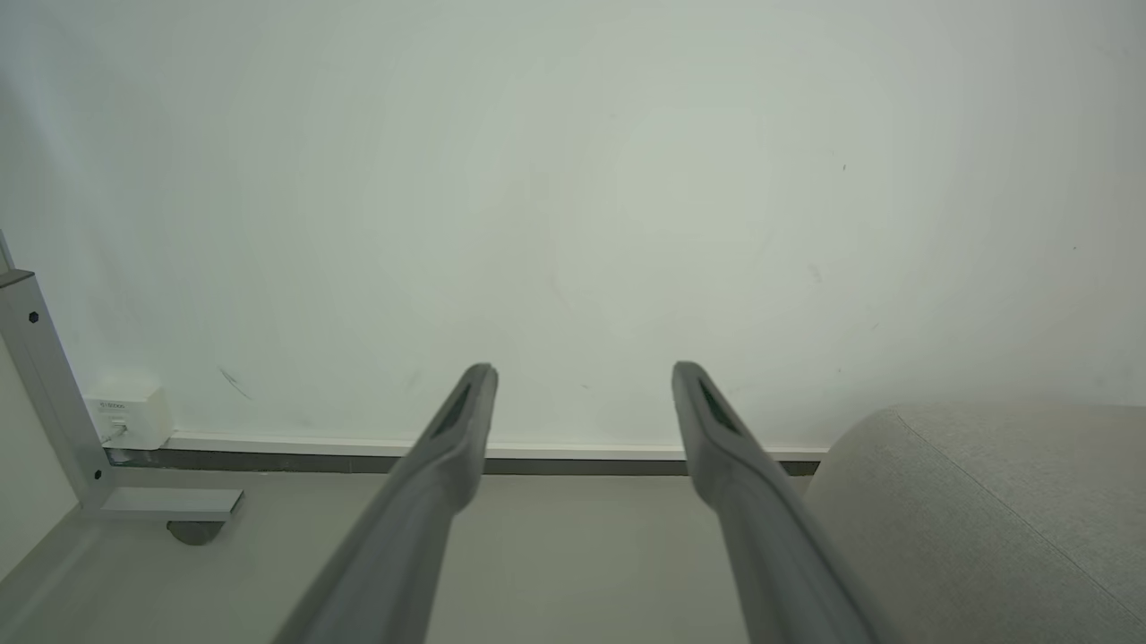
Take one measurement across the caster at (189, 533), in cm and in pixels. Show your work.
Actual span ≈ 5.9 cm
Edge pixels: (171, 533), (218, 533)
Apparent span = 218 − 171 = 47 px
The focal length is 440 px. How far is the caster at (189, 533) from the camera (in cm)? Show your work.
Depth = focal length × actual span / apparent span = 440 × 5.9 / 47 = 55.2 cm
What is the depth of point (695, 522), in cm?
76.3
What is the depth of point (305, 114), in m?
0.510
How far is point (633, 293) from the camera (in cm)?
67.7
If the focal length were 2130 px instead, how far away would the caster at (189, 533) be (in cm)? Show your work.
Depth = focal length × actual span / apparent span = 2130 × 5.9 / 47 = 267.4 cm
